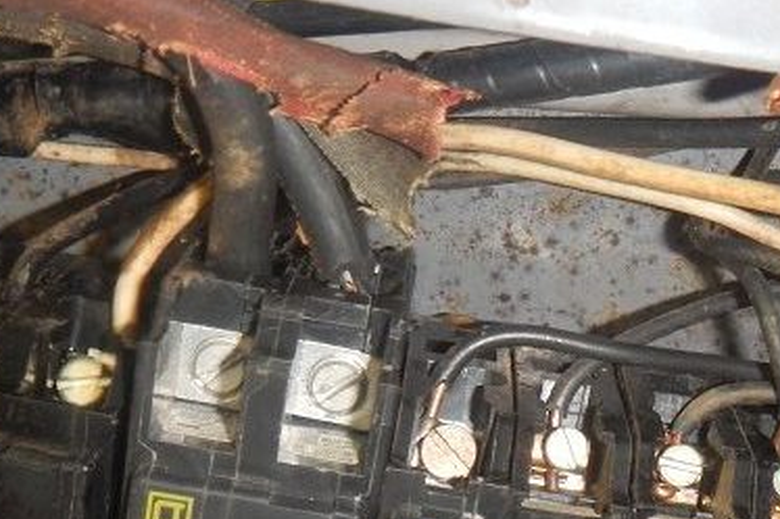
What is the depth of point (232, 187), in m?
0.226
